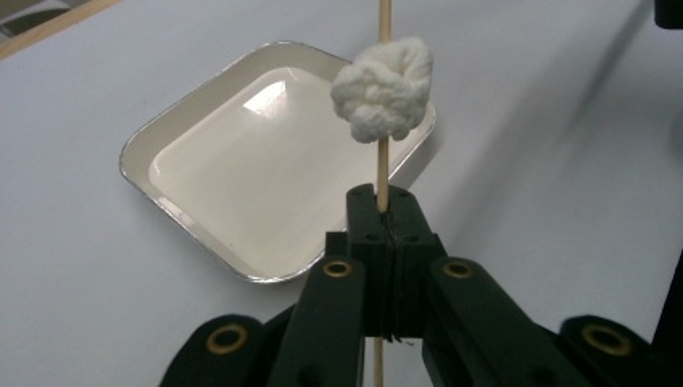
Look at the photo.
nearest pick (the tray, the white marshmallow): the white marshmallow
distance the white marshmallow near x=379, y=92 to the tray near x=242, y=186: 0.14 m
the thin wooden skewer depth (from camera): 0.10 m
